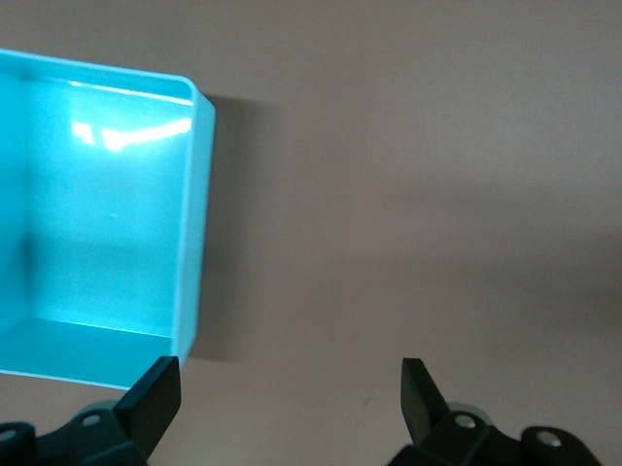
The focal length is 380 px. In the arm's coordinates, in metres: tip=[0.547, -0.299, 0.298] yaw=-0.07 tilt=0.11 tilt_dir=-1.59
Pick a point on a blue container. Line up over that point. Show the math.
Blue container: at (107, 146)
Spot straight below the gripper: (304, 240)
Gap right in the picture ≈ -0.227 m
Gap up in the picture ≈ 0.117 m
Picture right, in the arm's axes = (cos(yaw), sin(yaw)) = (cos(-0.07), sin(-0.07)) = (0.998, -0.070)
Picture up, in the arm's axes = (-sin(yaw), cos(yaw)) = (0.070, 0.998)
Move = gap right · picture right + gap up · picture up = -0.227 · (0.998, -0.070) + 0.117 · (0.070, 0.998) = (-0.218, 0.133) m
Target = tip + move = (0.547, -0.299) + (-0.218, 0.133) = (0.329, -0.166) m
Length of the move = √((-0.218)² + 0.133²) = 0.255 m
Lined up already (within 0.02 m)? 0.255 ≥ 0.02, so no
